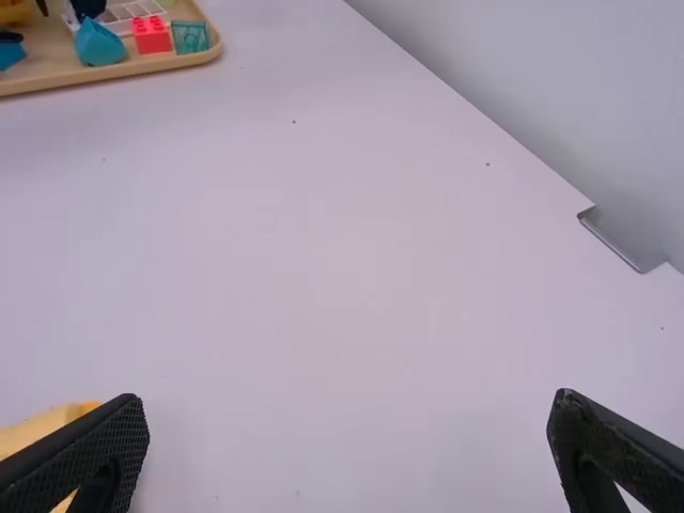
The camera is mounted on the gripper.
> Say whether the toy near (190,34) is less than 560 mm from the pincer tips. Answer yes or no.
Yes
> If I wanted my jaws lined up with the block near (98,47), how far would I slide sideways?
228 mm to the left
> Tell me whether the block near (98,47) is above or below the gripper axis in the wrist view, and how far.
83 mm up
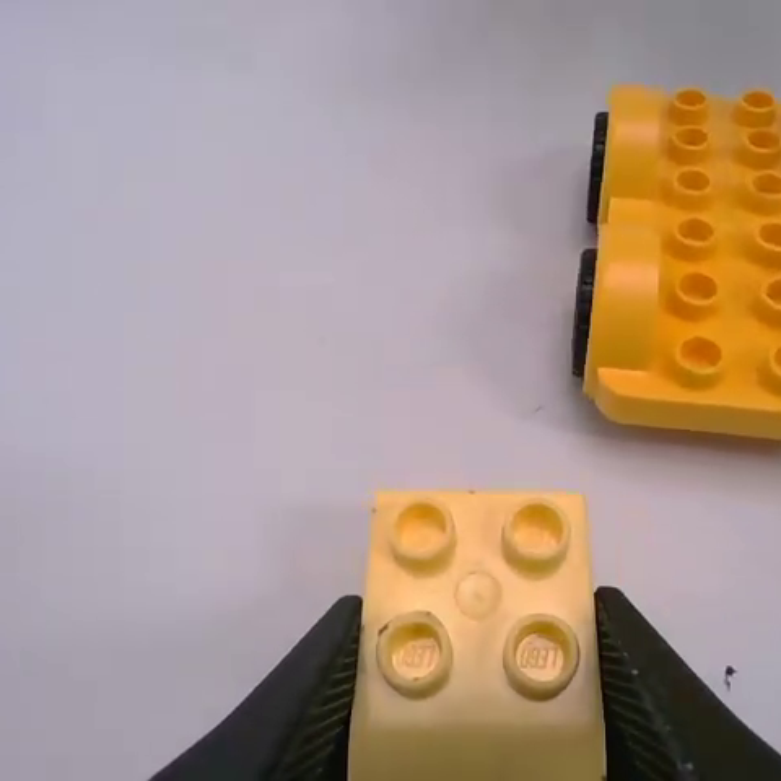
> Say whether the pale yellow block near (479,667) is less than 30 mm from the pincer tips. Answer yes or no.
Yes
